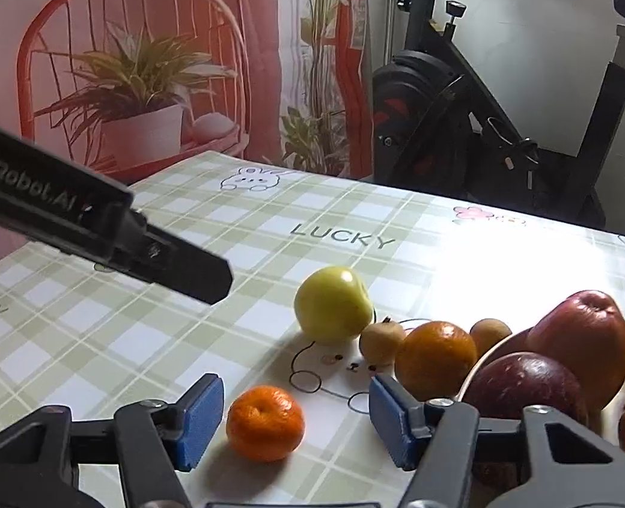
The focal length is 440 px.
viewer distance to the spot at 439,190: 123.7 centimetres
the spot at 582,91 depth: 103.4 centimetres
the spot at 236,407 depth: 19.7 centimetres
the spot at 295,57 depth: 89.9 centimetres
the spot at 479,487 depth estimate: 15.1 centimetres
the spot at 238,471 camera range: 19.6 centimetres
